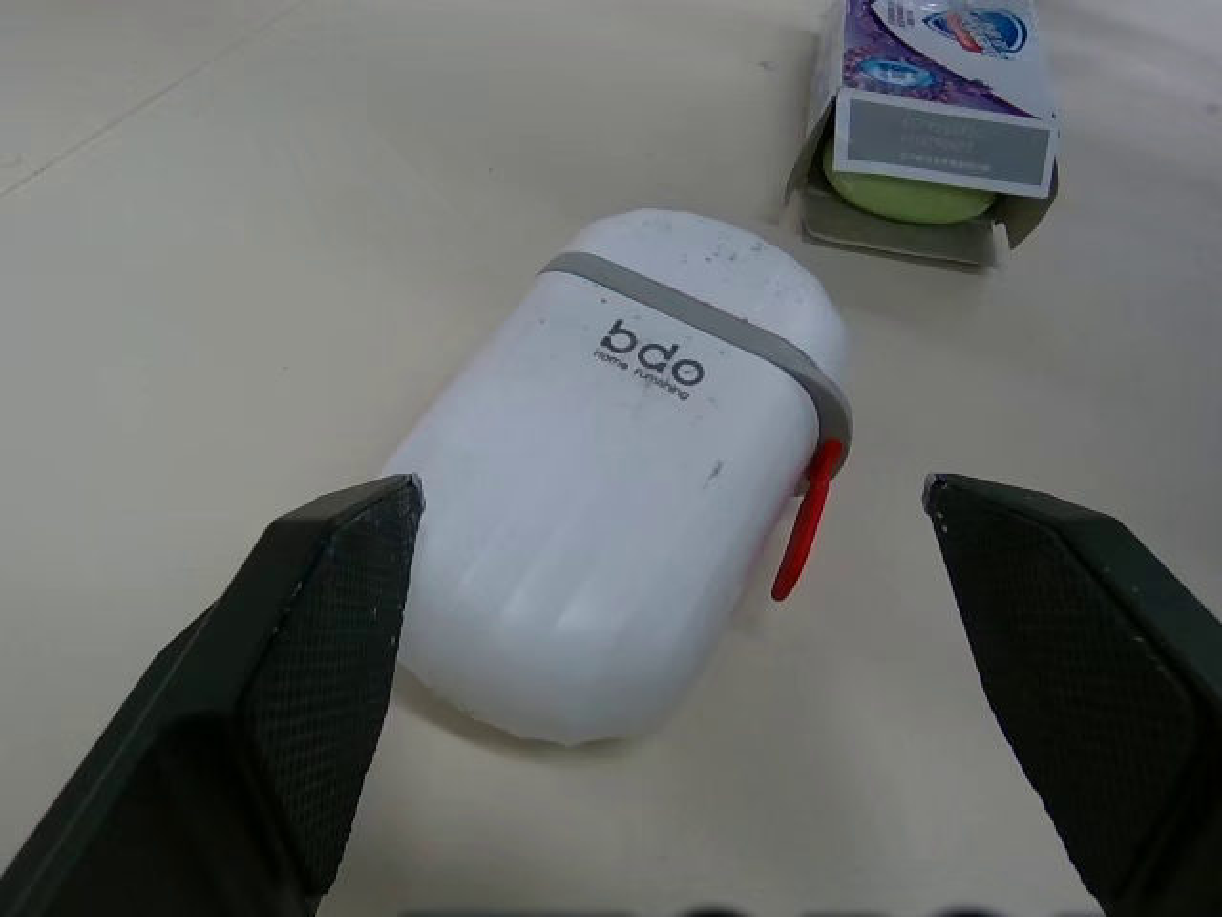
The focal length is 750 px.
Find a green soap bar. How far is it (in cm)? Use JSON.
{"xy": [898, 199], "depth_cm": 22.0}
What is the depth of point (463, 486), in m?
0.119
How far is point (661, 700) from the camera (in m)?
0.114
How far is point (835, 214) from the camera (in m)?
0.232
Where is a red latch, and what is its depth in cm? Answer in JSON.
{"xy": [829, 449], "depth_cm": 14.5}
